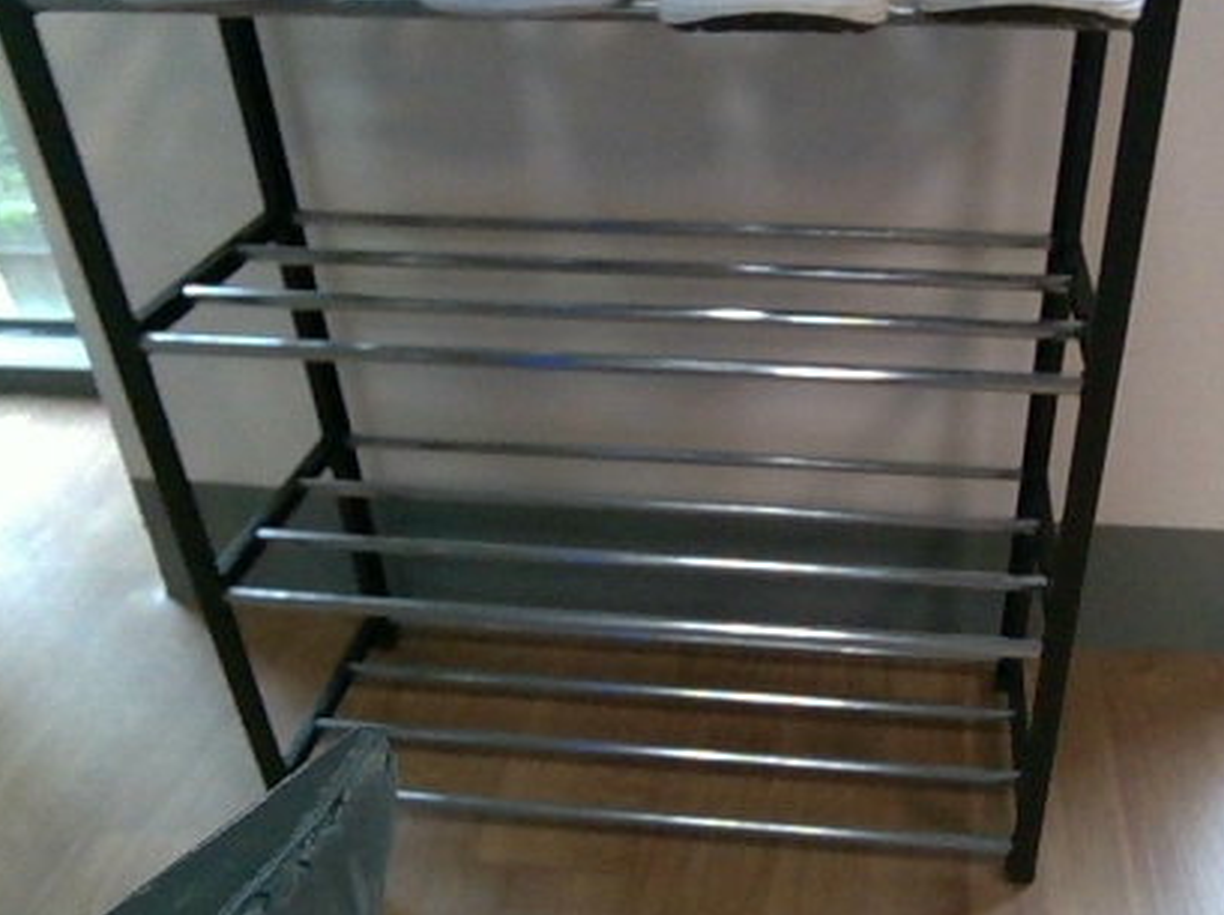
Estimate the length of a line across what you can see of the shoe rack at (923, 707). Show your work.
Physical size ≈ 48.9 cm
Edges: (104, 335), (1122, 337)
Size in pixels = √((1122 − 104)² + (337 − 335)²) = 1018 px
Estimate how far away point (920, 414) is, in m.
0.83
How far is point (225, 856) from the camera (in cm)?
8.0
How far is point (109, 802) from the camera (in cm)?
78.7
